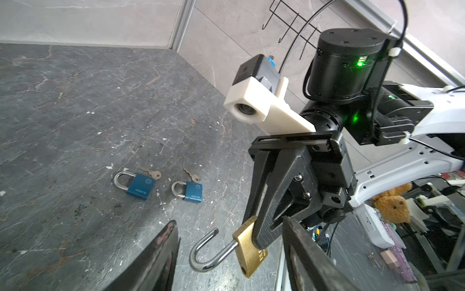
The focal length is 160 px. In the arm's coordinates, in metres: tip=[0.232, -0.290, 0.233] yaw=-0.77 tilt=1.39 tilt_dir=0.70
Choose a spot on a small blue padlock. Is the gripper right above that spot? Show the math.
Small blue padlock: at (143, 183)
Going straight down, the gripper lands: below the picture
Offset right in the picture ≈ -0.069 m
Offset up in the picture ≈ 0.138 m
Picture right, in the arm's axes = (cos(yaw), sin(yaw)) = (cos(-0.77), sin(-0.77)) = (0.718, -0.696)
Picture up, in the arm's axes = (-sin(yaw), cos(yaw)) = (0.696, 0.718)
Move = offset right × picture right + offset up × picture up = -0.069 × (0.718, -0.696) + 0.138 × (0.696, 0.718) = (0.047, 0.147) m
New position = tip + move = (0.232, -0.290) + (0.047, 0.147) = (0.279, -0.143) m
Distance to move = √(0.047² + 0.147²) = 0.154 m
Lined up (within 0.02 m)? 0.154 ≥ 0.02, so no
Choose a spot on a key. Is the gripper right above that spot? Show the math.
Key: at (194, 177)
Going straight down, the gripper lands: below the picture
Offset right in the picture ≈ 0.021 m
Offset up in the picture ≈ 0.195 m
Picture right, in the arm's axes = (cos(yaw), sin(yaw)) = (cos(-0.77), sin(-0.77)) = (0.718, -0.696)
Picture up, in the arm's axes = (-sin(yaw), cos(yaw)) = (0.696, 0.718)
Move = offset right × picture right + offset up × picture up = 0.021 × (0.718, -0.696) + 0.195 × (0.696, 0.718) = (0.151, 0.125) m
New position = tip + move = (0.232, -0.290) + (0.151, 0.125) = (0.383, -0.165) m
Distance to move = √(0.151² + 0.125²) = 0.196 m
Lined up (within 0.02 m)? 0.196 ≥ 0.02, so no
